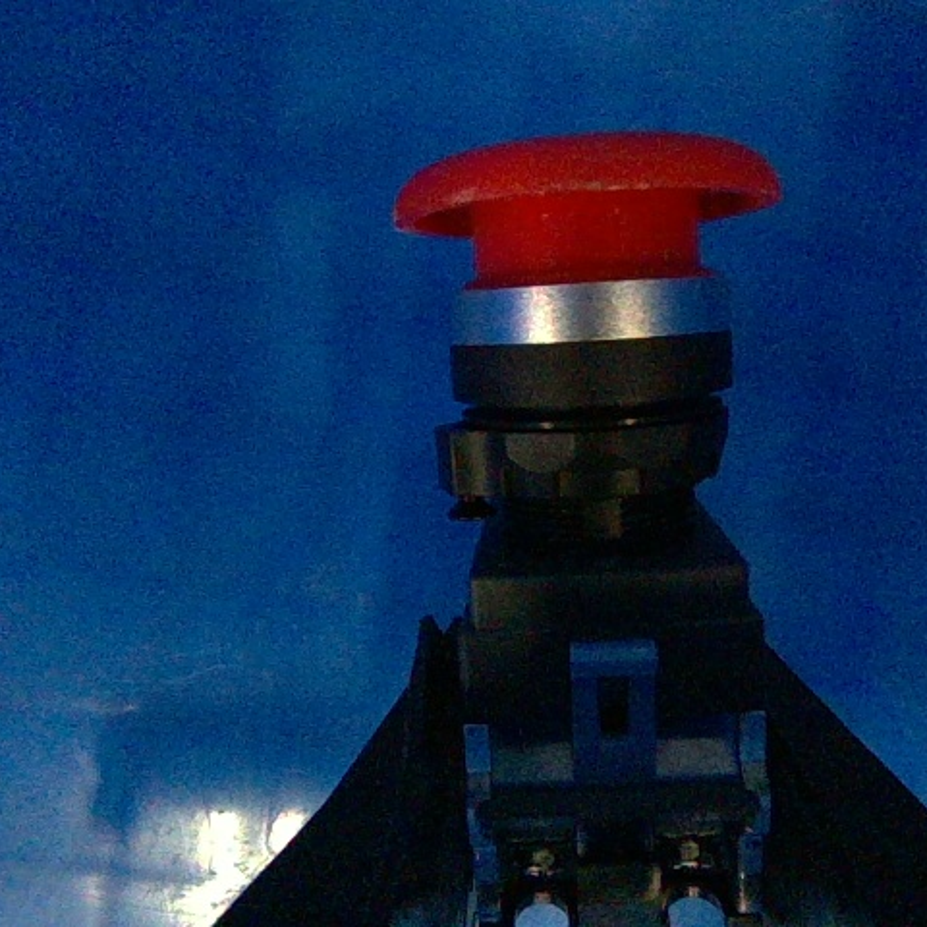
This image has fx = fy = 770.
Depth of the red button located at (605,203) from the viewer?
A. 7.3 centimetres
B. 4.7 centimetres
A. 7.3 centimetres
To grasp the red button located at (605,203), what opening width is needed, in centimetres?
1.3 centimetres
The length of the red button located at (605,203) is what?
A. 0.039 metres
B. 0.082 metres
A. 0.039 metres
